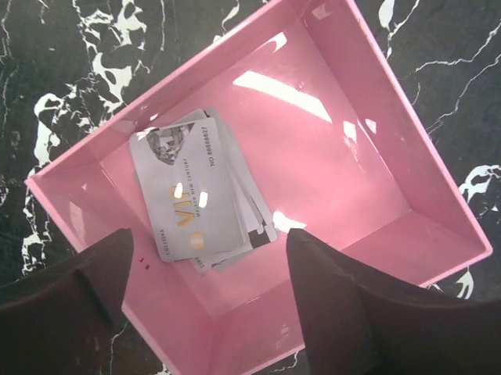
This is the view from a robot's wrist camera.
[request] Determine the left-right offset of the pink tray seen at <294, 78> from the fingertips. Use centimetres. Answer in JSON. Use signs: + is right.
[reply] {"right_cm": 6.0}
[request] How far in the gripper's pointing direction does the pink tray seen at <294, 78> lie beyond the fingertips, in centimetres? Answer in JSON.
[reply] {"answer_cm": 10.8}
